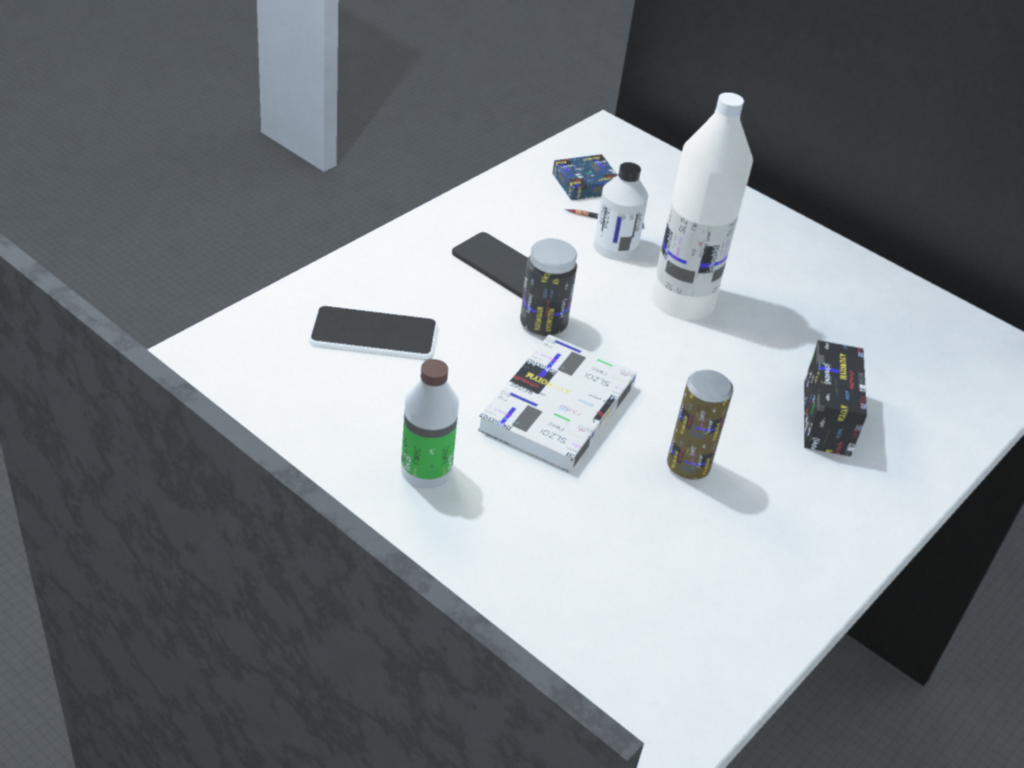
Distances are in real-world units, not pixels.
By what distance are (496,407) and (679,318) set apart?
1.102ft

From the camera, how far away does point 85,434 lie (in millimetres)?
1313

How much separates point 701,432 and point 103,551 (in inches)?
26.77

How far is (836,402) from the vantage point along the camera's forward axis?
154.3 centimetres

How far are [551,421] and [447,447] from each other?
0.156m

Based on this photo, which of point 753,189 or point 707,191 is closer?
point 707,191

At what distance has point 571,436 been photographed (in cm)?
152.3

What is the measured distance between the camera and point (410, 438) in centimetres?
143.0

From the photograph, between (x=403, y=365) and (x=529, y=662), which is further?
(x=403, y=365)

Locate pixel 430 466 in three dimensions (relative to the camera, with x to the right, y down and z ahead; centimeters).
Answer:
(-9.1, 9.2, 144.8)

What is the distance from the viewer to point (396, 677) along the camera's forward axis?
1.091m

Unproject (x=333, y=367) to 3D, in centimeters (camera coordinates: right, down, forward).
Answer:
(-22.1, -2.0, 160.6)

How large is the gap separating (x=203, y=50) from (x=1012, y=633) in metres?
2.668

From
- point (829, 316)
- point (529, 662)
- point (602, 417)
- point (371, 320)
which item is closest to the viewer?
point (529, 662)

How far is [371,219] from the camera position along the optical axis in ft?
10.556

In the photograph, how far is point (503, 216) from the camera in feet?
6.179

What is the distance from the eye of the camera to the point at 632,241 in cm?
181.6
